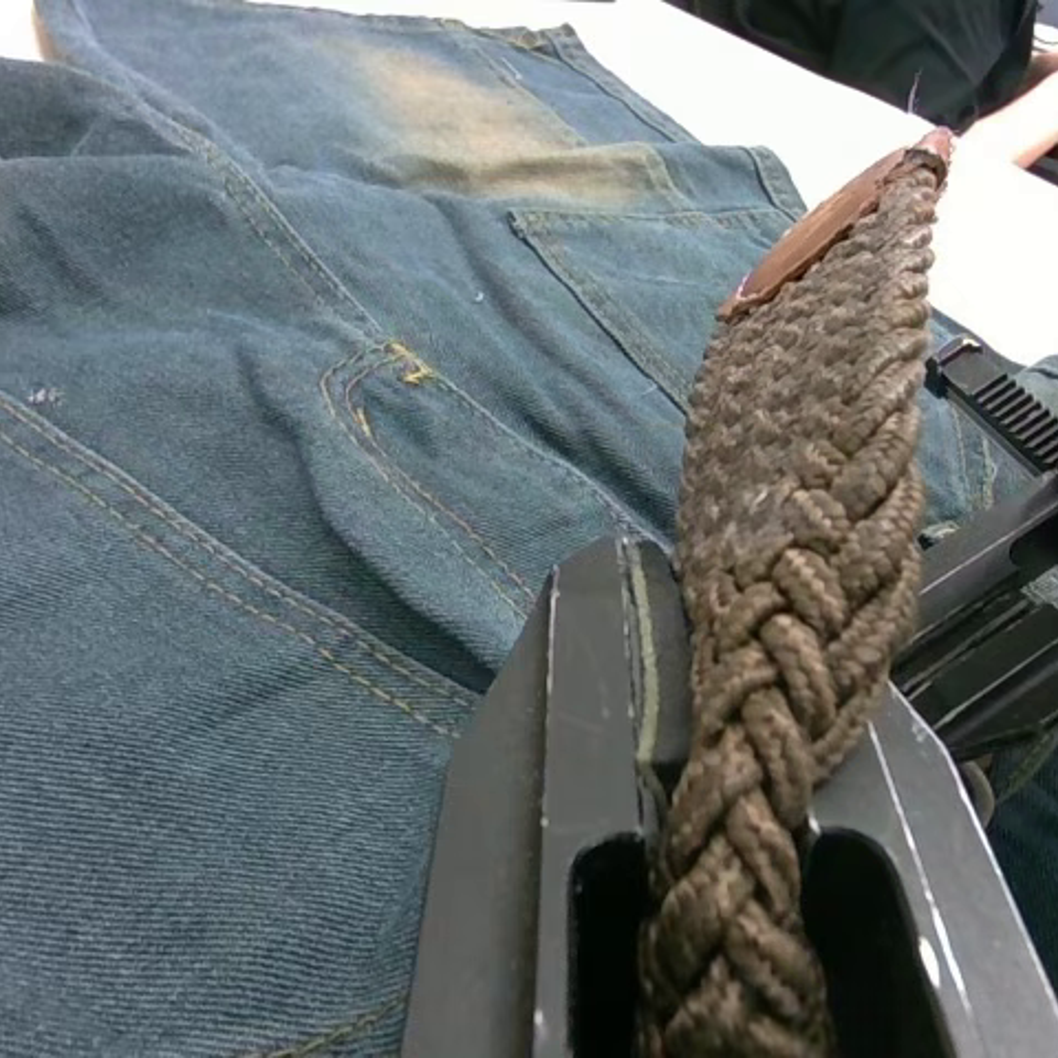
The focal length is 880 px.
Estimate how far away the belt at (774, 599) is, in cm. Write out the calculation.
Actual size ≈ 1.8 cm
Edge pixels: (681, 591), (916, 612)
Size in the image = √((916 - 681)² + (612 - 591)²) = 236 px
Depth = focal length × actual size / size in the image = 880 × 1.8 / 236 = 6.7 cm
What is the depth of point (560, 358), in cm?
28.9
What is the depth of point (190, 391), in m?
0.221
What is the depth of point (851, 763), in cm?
6.1
